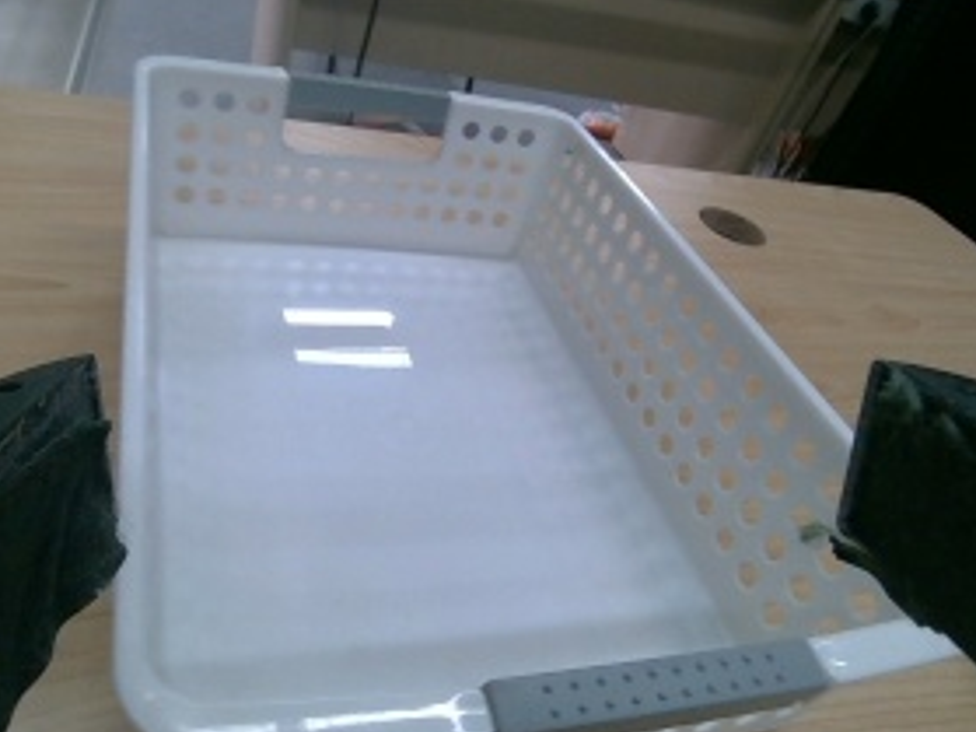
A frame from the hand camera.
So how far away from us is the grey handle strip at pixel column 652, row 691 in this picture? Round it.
0.17 m
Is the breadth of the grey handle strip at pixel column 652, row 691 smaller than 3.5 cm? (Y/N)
Y
